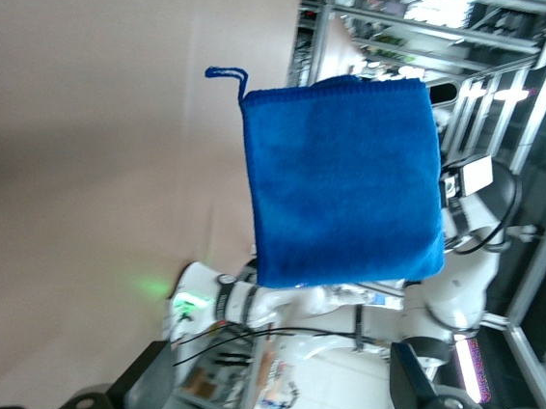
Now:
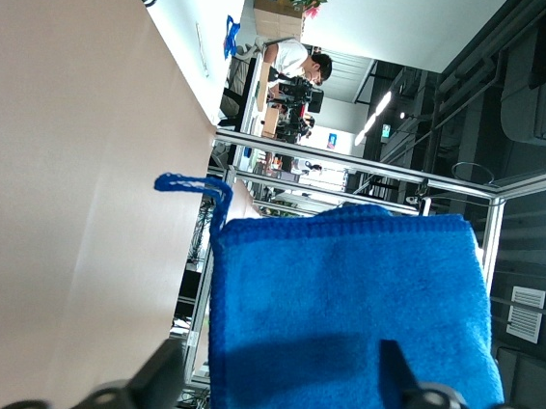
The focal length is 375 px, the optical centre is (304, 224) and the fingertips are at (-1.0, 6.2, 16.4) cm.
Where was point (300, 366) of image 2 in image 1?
[298, 178]
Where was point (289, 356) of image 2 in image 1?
[291, 172]
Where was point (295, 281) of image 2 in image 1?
[292, 127]
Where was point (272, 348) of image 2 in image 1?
[282, 167]
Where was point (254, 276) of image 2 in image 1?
[266, 125]
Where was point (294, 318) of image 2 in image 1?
[293, 150]
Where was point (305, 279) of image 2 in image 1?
[298, 126]
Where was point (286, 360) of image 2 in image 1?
[290, 174]
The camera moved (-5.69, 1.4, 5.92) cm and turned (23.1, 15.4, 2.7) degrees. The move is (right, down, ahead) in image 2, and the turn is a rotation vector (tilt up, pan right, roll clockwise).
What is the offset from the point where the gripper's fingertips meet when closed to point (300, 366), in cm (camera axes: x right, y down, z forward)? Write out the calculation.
Same point in image 1: (298, 178)
Lens distortion: small
Without the rotation = (298, 178) rotated by (-23.1, -15.4, -2.7) degrees = (192, 338)
Shift in x = 192 - 300 = -108 px
Pixels from centre = 192 - 304 = -112 px
Depth = (focal length * move right - pixels from centre * move ahead) / shift = (375 * (-5.69) - (-112) * 5.92) / (-108) = (-2133.75 - (-663.04)) / (-108) = -1470.71 / (-108) = 13.6 cm
Right of the camera = (x - centre x) * depth / focal length = (300 - 304) * 13.6 / 375 = -0.1 cm
Down from the camera = (y - centre y) * depth / focal length = (366 - 224) * 13.6 / 375 = 5.1 cm
From the fingertips = (right, down, depth) - fingertips = (-0.1, 5.1, 13.6) - (-1.0, 6.2, 16.4) = (0.9, -1.1, -2.8) cm
Between the fingers? maybe
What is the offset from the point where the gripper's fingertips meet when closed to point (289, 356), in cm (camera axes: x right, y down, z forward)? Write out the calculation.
Same point in image 1: (291, 172)
Lens distortion: small
Without the rotation = (291, 172) rotated by (-23.1, -15.4, -2.7) degrees = (184, 331)
Shift in x = 184 - 289 = -105 px
Pixels from centre = 184 - 304 = -120 px
Depth = (focal length * move right - pixels from centre * move ahead) / shift = (375 * (-5.69) - (-120) * 5.92) / (-105) = (-2133.75 - (-710.4)) / (-105) = -1423.35 / (-105) = 13.6 cm
Right of the camera = (x - centre x) * depth / focal length = (289 - 304) * 13.6 / 375 = -0.5 cm
Down from the camera = (y - centre y) * depth / focal length = (356 - 224) * 13.6 / 375 = 4.8 cm
From the fingertips = (right, down, depth) - fingertips = (-0.5, 4.8, 13.6) - (-1.0, 6.2, 16.4) = (0.5, -1.4, -2.8) cm
Between the fingers? maybe
